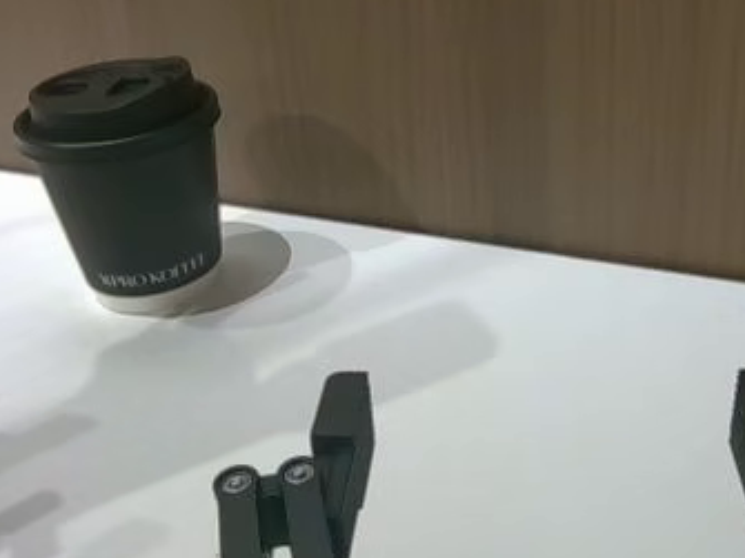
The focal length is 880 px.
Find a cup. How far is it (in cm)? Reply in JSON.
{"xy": [116, 132], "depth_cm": 37.3}
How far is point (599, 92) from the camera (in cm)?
41.8
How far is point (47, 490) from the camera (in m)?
0.324
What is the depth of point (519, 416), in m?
0.357
